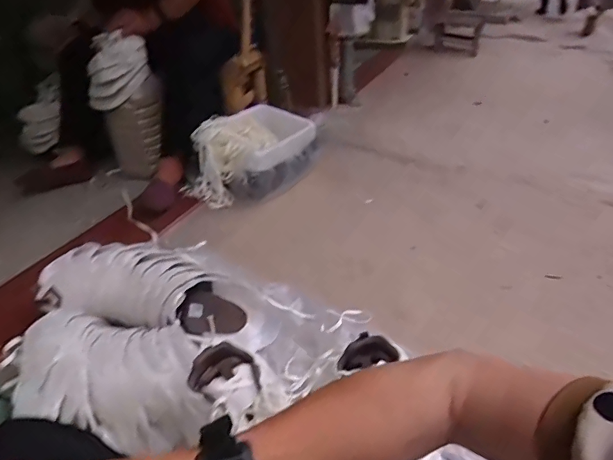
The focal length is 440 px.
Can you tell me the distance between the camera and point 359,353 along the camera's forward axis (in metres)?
0.70

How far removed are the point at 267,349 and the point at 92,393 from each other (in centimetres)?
32.5

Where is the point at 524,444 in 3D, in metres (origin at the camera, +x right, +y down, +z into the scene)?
(0.141, 0.138, 0.282)

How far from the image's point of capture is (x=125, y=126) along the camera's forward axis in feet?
4.55

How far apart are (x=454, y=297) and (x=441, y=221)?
235 millimetres

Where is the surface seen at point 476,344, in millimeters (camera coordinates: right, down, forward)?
(437, 294, 1129)

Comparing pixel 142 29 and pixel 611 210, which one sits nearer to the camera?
pixel 142 29

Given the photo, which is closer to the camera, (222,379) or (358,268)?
(222,379)

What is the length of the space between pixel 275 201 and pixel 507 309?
698 mm

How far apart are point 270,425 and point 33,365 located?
61.9 centimetres

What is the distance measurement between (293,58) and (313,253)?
35.78 inches

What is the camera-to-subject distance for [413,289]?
3.923 feet

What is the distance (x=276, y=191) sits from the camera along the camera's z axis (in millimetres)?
1309

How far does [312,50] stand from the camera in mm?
1816

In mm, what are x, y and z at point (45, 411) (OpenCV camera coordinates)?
(-406, 282, 687)

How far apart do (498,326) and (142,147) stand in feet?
3.83

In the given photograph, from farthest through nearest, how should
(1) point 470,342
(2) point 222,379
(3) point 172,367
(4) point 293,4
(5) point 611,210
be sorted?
(4) point 293,4, (5) point 611,210, (1) point 470,342, (3) point 172,367, (2) point 222,379

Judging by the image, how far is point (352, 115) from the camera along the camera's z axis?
186.3cm

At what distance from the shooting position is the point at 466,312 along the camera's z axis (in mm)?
1138

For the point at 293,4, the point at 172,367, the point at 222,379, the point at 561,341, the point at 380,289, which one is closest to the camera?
the point at 222,379

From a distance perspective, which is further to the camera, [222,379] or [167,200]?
[167,200]

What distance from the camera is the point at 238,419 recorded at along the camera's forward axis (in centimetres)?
60.4

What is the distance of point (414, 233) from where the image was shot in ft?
4.08
